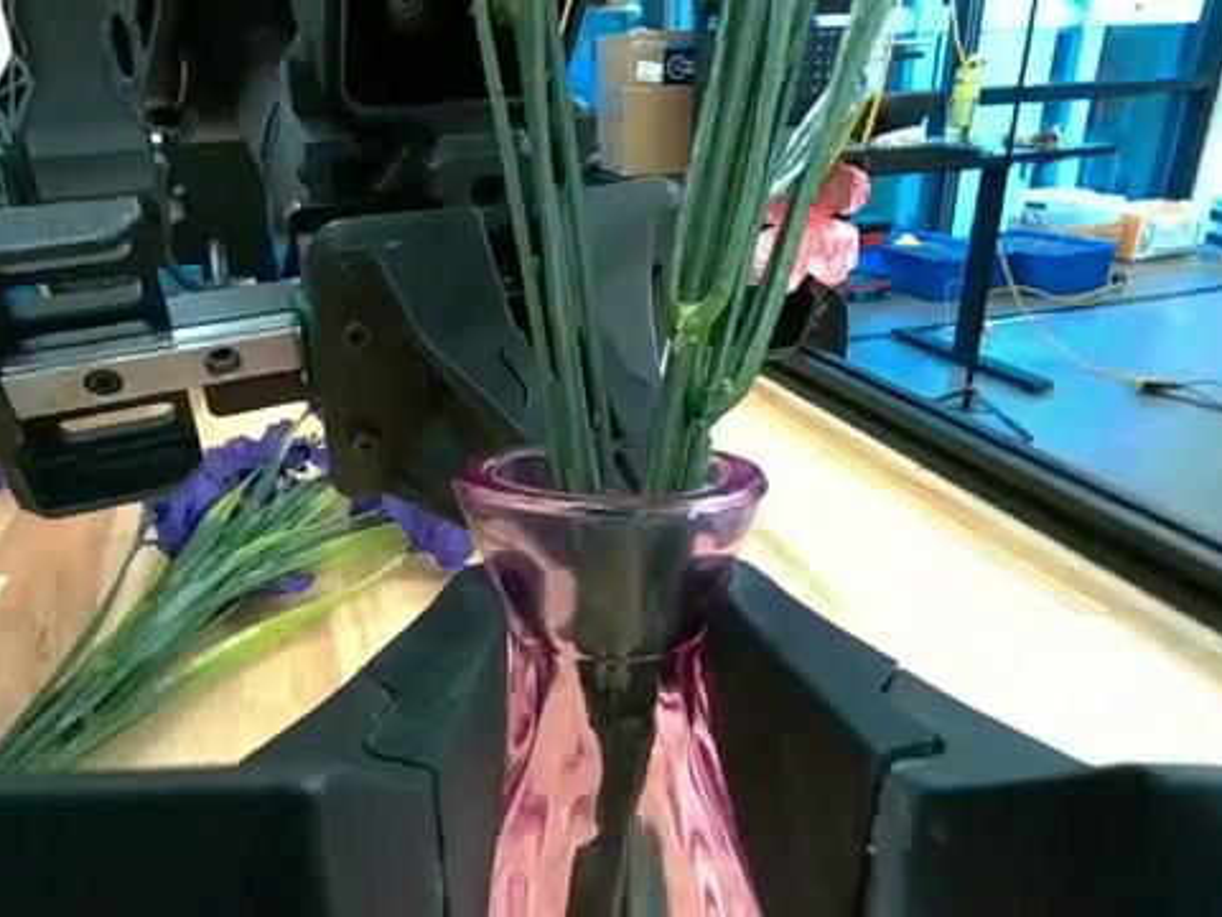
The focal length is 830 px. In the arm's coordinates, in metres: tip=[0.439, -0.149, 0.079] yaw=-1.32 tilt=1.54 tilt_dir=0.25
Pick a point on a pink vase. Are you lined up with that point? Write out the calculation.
Pink vase: pixel (612, 564)
Where the gripper would land if it went straight down: (619, 600)
Gap right in the image ~ -0.003 m
Gap up in the image ~ -0.018 m, after correcting for the viewing angle (in raw pixels, the point is above the landing spot)
Image right, in the arm's axes = (cos(yaw), sin(yaw)) = (cos(-1.32), sin(-1.32)) = (0.248, -0.969)
Image up, in the arm's axes = (-sin(yaw), cos(yaw)) = (0.969, 0.248)
Move = gap right * image right + gap up * image up = -0.003 * (0.248, -0.969) + (-0.018) * (0.969, 0.248) = (-0.018, -0.002) m
New position = tip + move = (0.439, -0.149) + (-0.018, -0.002) = (0.421, -0.151) m
Distance to move = sqrt((-0.018)**2 + (-0.002)**2) = 0.018 m
Lined up (within 0.02 m)? 0.018 < 0.02, so yes
